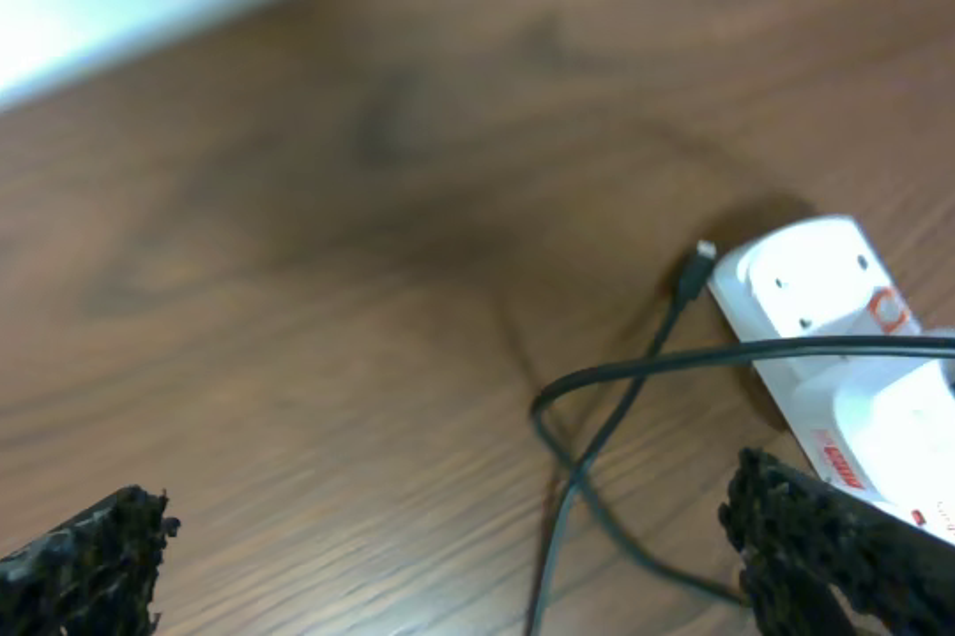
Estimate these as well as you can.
The white adapter located at [897, 444] is positioned to the gripper's right.
Projected onto the approach axis, the distance from the fingertips to the white adapter located at [897, 444] comes to 0.09 m.
